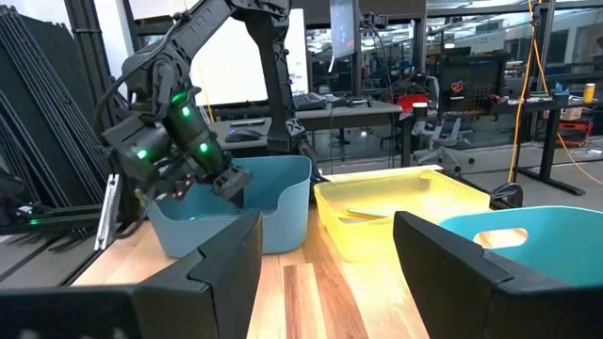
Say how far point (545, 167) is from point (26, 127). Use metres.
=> approx. 4.33 m
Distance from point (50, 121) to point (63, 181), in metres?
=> approx. 0.48 m
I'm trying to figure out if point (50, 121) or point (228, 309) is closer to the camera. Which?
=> point (228, 309)
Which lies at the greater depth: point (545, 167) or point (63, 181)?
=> point (545, 167)
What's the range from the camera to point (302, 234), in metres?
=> approx. 0.50 m
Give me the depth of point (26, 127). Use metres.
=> approx. 2.18 m
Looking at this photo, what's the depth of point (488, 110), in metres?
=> approx. 2.18 m
